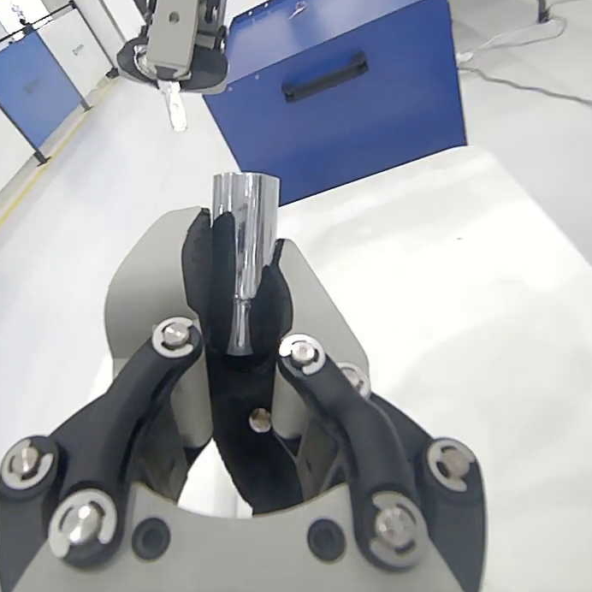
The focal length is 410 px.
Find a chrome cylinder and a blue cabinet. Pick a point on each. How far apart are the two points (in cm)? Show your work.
Chrome cylinder: at (245, 218), depth: about 11.8 cm
Blue cabinet: at (338, 75), depth: about 64.8 cm
Offset across the image: about 30.9 cm
Depth offset = 64.8 - 11.8 = 53.0 cm
Total distance = sqrt(offset across the image^2 + depth offset^2) = sqrt(30.9^2 + 53.0^2) = 61.3 cm
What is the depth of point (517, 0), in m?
2.350
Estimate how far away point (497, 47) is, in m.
2.063
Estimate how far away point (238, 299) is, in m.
0.110
